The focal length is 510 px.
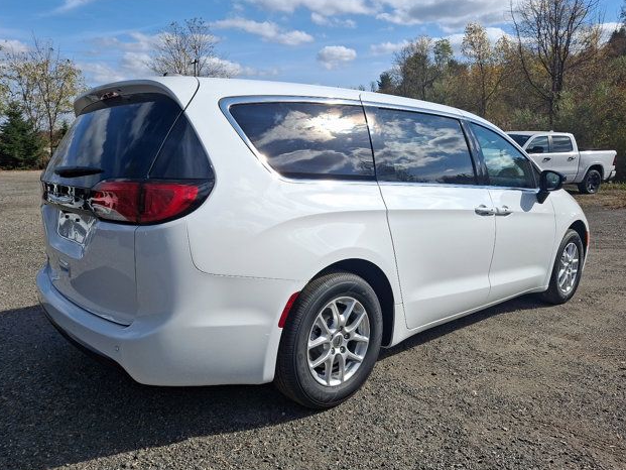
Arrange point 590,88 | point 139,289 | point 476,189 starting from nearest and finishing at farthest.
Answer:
point 139,289 → point 476,189 → point 590,88

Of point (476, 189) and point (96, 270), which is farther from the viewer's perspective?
point (476, 189)

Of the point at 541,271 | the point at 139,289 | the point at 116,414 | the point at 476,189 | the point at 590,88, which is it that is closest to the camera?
the point at 139,289

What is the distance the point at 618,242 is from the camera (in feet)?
27.9

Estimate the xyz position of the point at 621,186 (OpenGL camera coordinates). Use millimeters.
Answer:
(10728, 1700, -17857)

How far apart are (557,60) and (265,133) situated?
25.8 meters

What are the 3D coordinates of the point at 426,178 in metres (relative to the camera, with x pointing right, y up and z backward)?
(0.78, 0.39, -3.52)

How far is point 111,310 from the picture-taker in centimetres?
254

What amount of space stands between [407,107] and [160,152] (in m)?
1.87

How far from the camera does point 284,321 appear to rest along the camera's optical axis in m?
2.63

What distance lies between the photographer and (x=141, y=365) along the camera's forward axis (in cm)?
240

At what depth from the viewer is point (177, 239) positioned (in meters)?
2.32

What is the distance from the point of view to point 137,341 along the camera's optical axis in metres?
2.38

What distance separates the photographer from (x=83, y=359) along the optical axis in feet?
11.5

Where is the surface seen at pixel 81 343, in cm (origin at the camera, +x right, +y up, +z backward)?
(-122, -57, -269)

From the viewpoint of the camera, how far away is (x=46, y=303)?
302cm

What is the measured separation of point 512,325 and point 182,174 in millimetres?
3297

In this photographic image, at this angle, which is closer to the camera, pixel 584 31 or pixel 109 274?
pixel 109 274

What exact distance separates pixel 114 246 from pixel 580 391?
2902mm

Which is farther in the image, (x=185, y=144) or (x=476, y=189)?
(x=476, y=189)

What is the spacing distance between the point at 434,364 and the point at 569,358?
3.40 feet

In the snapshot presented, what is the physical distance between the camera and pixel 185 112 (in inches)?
98.6

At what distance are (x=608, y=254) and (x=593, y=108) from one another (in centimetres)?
1550
